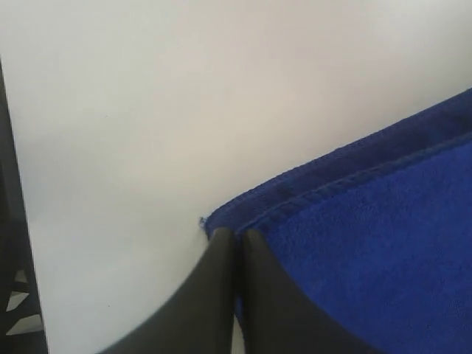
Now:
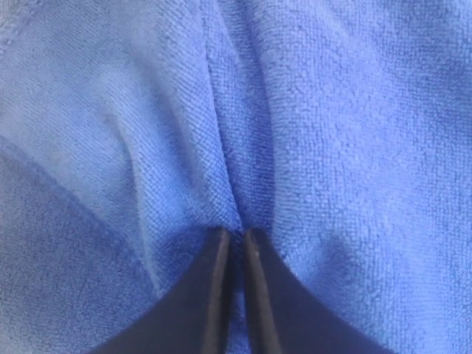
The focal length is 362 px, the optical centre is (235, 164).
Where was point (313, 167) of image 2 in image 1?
out of view
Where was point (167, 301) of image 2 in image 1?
on the gripper
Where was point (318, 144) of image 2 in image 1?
out of view
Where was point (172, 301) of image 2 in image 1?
on the gripper
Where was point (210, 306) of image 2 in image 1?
on the gripper
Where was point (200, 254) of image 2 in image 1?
on the gripper
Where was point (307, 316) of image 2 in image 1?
on the gripper
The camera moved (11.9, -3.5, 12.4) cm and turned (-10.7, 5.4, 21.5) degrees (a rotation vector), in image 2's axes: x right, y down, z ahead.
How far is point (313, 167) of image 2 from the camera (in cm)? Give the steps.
Same point in image 1: out of view, so can't triangulate
Depth by eye ≈ 11.1 cm
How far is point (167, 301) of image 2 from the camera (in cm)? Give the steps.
Same point in image 1: it moves with the camera, so can't triangulate
Depth by eye ≈ 7.6 cm
